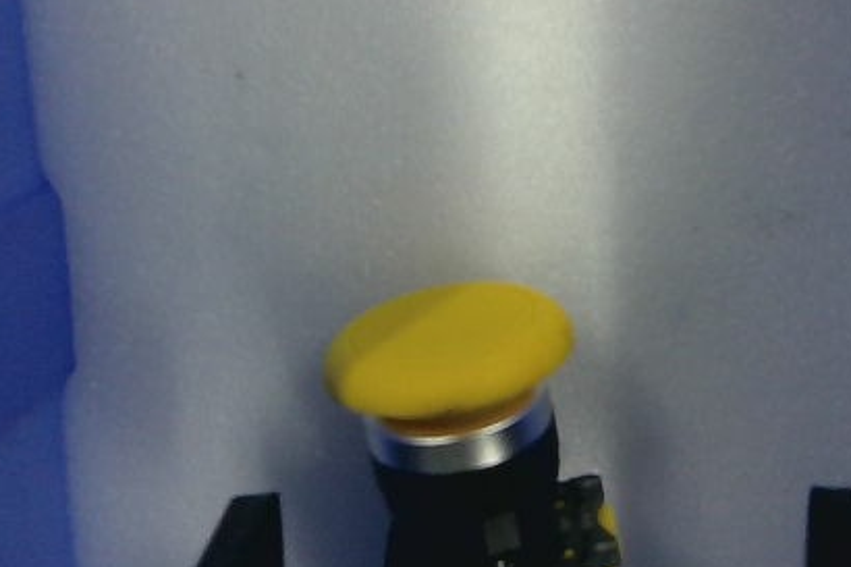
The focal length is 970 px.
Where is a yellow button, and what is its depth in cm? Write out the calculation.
Pixel: (449, 352)
Endpoints: (327, 370), (571, 332)
Size in the image = sqrt((571 - 327)^2 + (370 - 332)^2) = 247 px
Real size ≈ 3.8 cm
Distance from the camera = focal length * real size / size in the image = 970 * 3.8 / 247 = 14.9 cm
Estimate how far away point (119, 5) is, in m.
0.158
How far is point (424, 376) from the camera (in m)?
0.142
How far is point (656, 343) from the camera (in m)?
0.170
